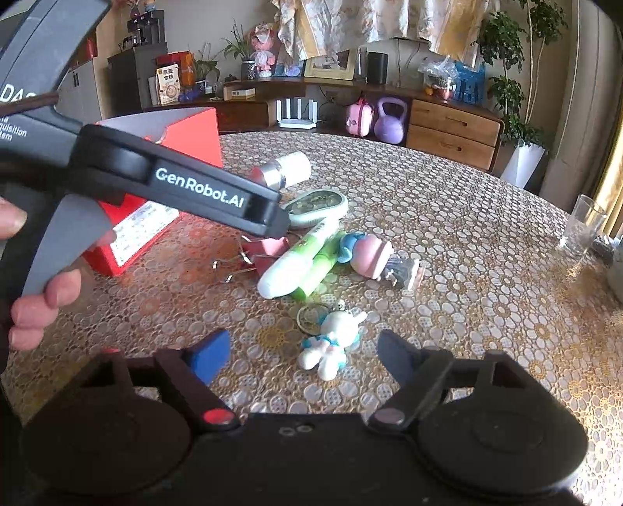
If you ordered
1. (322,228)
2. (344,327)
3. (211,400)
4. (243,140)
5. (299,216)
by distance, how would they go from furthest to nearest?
(243,140) > (299,216) > (322,228) > (344,327) > (211,400)

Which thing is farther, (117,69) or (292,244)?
(117,69)

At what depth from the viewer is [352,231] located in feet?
0.966

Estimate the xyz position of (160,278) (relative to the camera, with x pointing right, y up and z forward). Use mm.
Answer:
(-130, -12, 237)

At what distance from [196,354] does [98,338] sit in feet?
0.508

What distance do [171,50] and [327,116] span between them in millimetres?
1538

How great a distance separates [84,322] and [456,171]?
0.556 metres

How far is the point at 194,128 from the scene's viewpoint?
0.929 ft

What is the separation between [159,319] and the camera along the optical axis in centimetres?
20.4

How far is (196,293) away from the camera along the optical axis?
0.226m

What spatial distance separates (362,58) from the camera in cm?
142.5

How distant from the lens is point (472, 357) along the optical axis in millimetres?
182

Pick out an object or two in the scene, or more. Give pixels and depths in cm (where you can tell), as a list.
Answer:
- drinking glass [582, 226]
- white bunny keychain [331, 343]: 17.6 cm

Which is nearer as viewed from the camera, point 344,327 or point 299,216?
point 344,327

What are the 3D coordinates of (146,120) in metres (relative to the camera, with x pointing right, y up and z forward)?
(-0.237, 0.215, 0.345)

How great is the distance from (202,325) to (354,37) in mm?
1791

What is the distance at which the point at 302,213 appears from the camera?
0.946 feet

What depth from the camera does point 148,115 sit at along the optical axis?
338 millimetres
